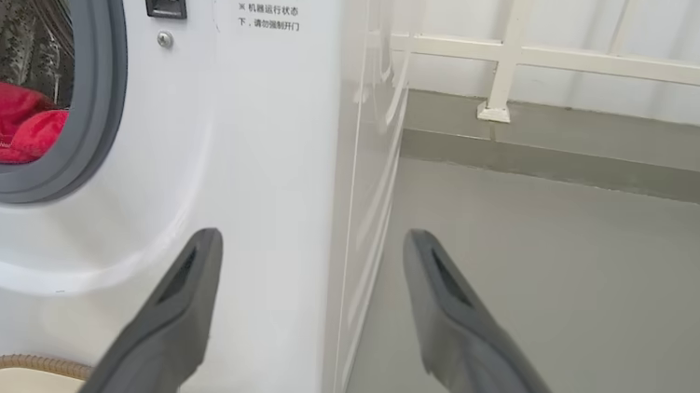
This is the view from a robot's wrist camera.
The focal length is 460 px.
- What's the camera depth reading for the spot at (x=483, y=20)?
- Depth: 112.3 centimetres.
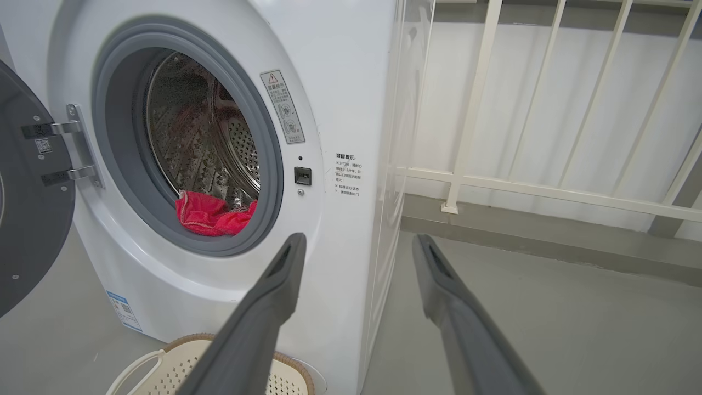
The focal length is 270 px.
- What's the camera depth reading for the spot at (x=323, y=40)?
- Depth: 24.8 centimetres.
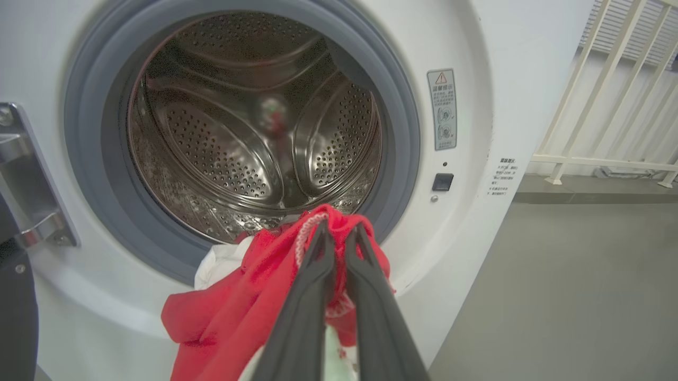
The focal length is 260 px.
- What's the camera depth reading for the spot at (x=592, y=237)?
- Depth: 113.8 centimetres.
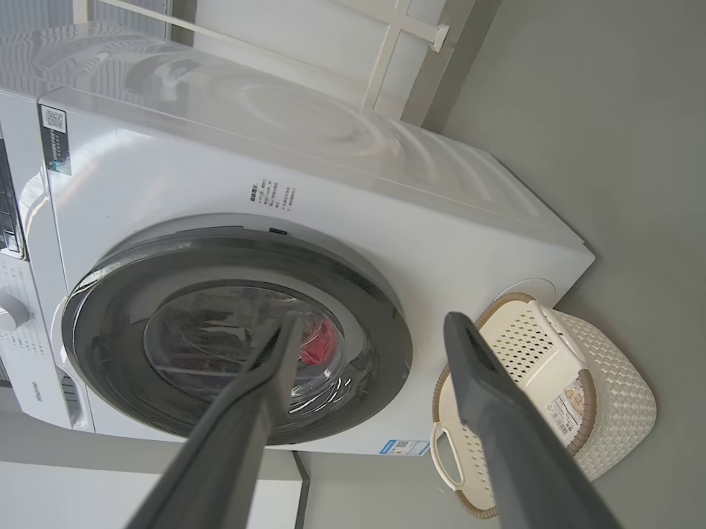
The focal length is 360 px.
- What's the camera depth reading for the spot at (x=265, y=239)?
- Depth: 38.5 centimetres.
